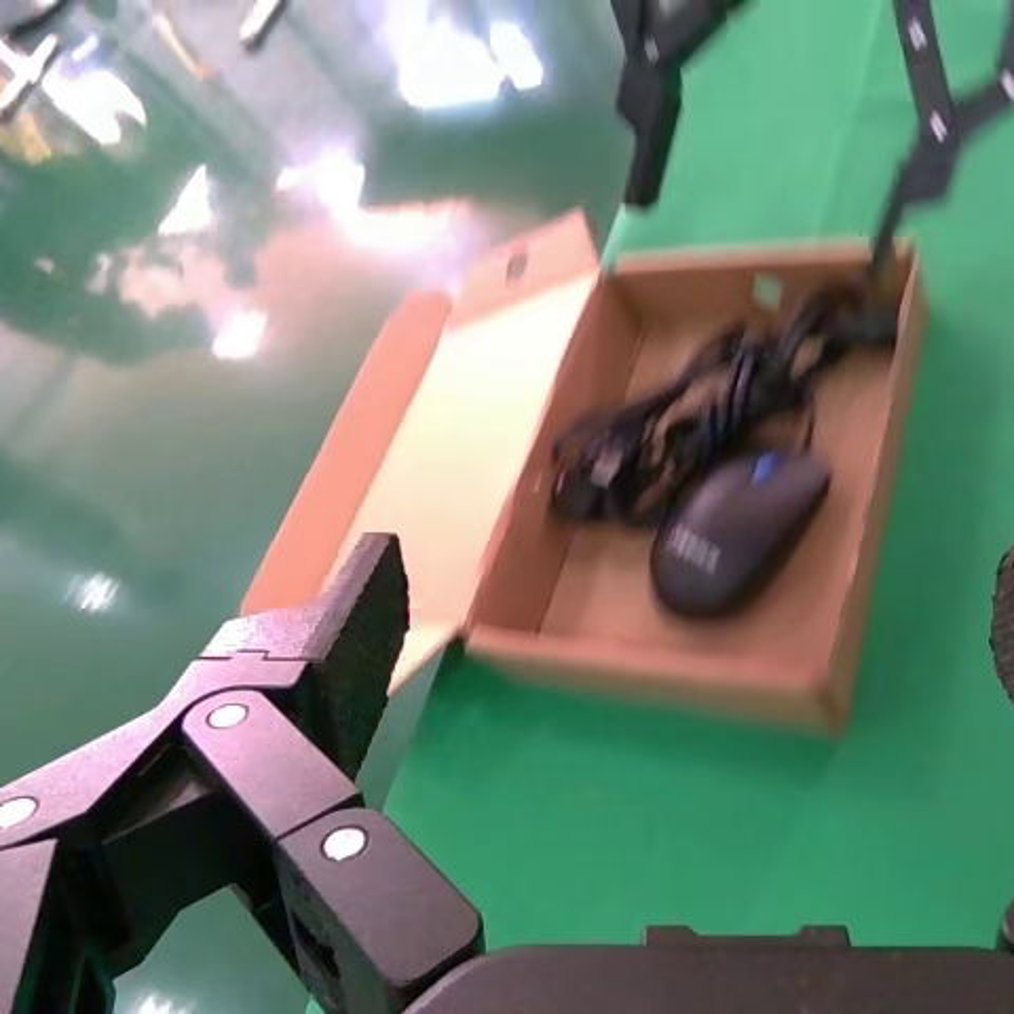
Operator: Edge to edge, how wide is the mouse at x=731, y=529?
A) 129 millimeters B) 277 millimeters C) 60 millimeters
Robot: C)
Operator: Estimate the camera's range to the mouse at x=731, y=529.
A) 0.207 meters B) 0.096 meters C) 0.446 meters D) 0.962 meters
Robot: C)
